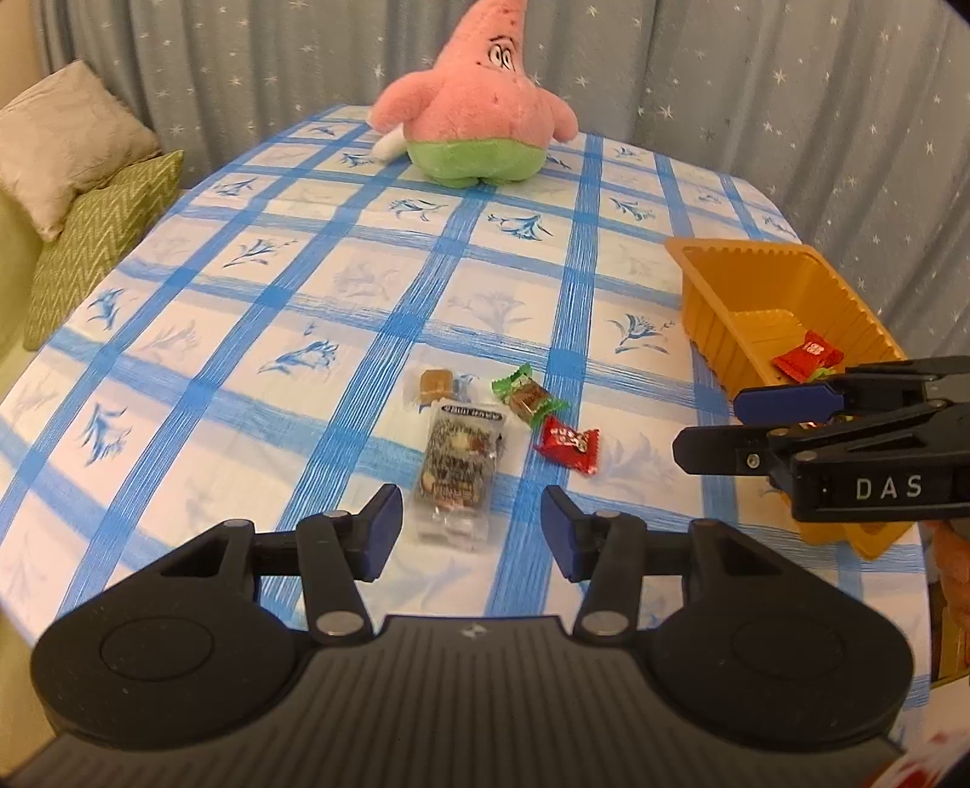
Query: A vertical line starts at the photo's centre and slides sideways. To reach a side edge without ever crossing the cloth near <234, 373>, which way should it slide, right or left?
Result: right
Query: The cloth near <234, 373> would end up on which side, right or left, if the picture were turned through 180°?
Result: right
